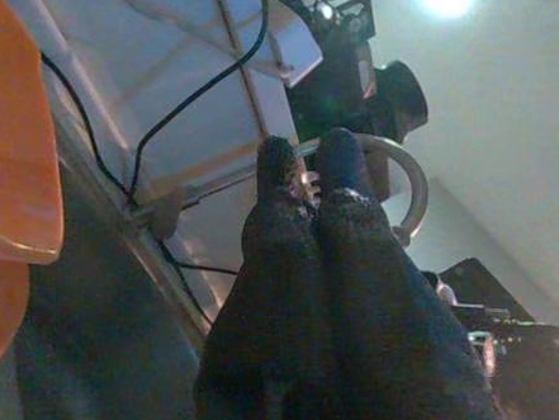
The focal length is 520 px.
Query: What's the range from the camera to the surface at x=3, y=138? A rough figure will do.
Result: Approx. 20 cm.
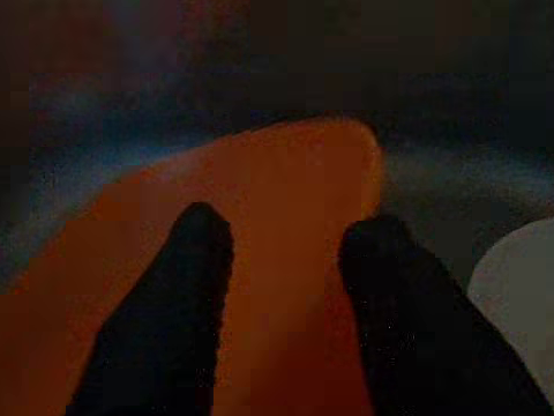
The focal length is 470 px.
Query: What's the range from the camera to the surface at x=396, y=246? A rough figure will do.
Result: Approx. 8 cm.
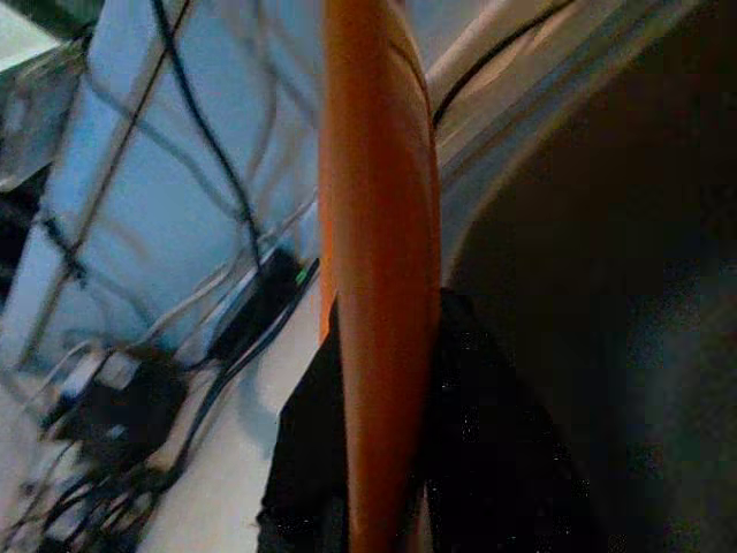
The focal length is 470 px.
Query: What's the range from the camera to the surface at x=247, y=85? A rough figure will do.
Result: Approx. 35 cm.
